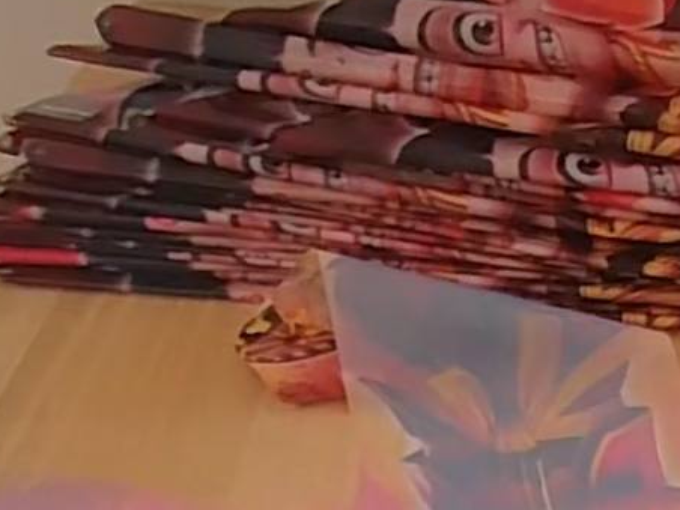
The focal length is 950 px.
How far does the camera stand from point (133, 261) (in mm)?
646

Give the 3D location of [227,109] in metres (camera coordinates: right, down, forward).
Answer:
(-0.072, -0.097, 0.680)

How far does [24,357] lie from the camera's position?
63.1cm

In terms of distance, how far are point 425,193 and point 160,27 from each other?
0.236 metres

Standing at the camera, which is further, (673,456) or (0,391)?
(0,391)

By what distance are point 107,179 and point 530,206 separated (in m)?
0.275

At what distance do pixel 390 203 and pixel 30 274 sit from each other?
0.771ft

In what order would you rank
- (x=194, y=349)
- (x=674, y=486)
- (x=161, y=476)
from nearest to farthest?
1. (x=674, y=486)
2. (x=161, y=476)
3. (x=194, y=349)

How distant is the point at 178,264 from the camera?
641 mm

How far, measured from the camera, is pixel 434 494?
516 mm

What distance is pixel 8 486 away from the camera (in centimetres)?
56.2

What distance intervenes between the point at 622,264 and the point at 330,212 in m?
0.188

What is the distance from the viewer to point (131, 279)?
652 millimetres

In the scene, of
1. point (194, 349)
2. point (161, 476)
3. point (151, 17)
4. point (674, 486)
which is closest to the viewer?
point (674, 486)

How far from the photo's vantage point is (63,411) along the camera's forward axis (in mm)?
594

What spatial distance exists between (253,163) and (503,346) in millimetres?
203

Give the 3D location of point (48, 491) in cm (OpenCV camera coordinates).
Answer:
(-15.5, 13.0, 55.3)

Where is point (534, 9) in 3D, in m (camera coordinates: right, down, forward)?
(0.135, -0.170, 0.659)

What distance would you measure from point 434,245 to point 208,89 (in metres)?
0.197

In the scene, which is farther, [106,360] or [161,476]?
[106,360]

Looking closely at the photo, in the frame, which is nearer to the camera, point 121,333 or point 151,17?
point 121,333

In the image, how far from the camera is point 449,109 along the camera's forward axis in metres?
0.609

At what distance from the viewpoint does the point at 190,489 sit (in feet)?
1.761
